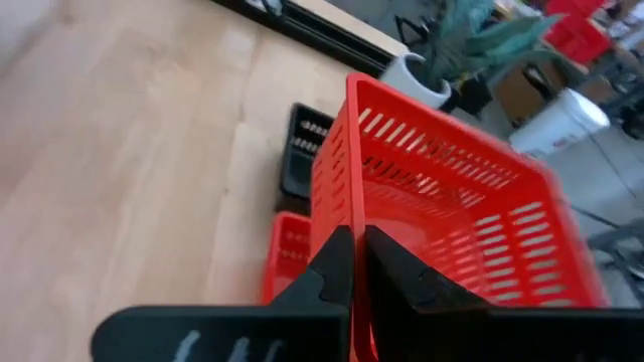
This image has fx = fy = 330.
**Question:** Give me the depth of pixel [569, 251].
**Answer:** I'd estimate 17.7 centimetres.

**Question:** Pixel [180, 232] — depth?
**Answer:** Roughly 26.1 centimetres from the viewpoint.

**Question:** closer to camera: pixel [464, 198] or pixel [622, 219]?
**Answer:** Should be pixel [464, 198].

**Question:** What's the camera depth reading for pixel [535, 139]?
**Answer:** 279.1 centimetres from the camera.

**Question:** Which is the more distant of pixel [157, 216] and pixel [539, 146]?
**Answer:** Pixel [539, 146] is deeper.

**Question:** How long would a straight line from pixel [157, 216] to pixel [622, 219] be?
**Answer:** Close to 416.9 centimetres.

